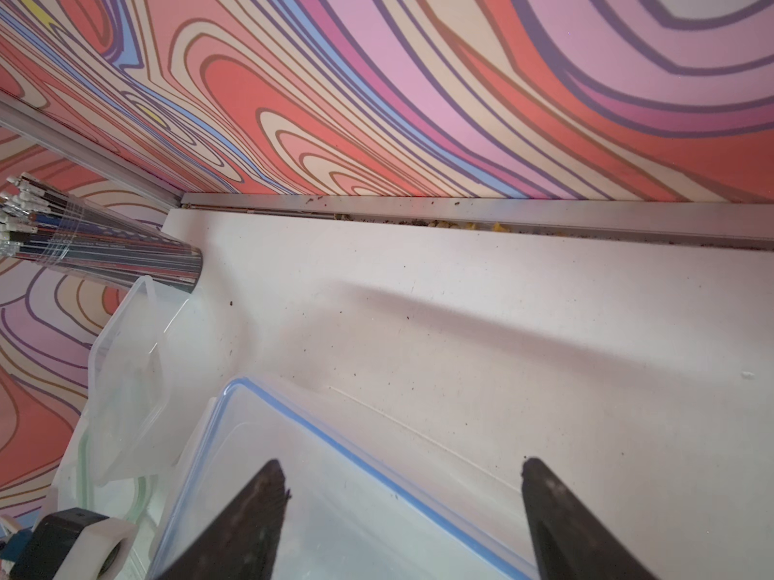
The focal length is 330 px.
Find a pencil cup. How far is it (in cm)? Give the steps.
Pixel: (104, 252)
Opposite edges: (82, 277), (101, 207)
Apparent size = sqrt((101 - 82)^2 + (277 - 207)^2) = 73 px
Physical size ≈ 8.2 cm
Depth = focal length * physical size / apparent size = 330 * 8.2 / 73 = 37.1 cm
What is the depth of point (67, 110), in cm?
44.3
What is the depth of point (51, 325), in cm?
53.2
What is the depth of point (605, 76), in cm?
16.7
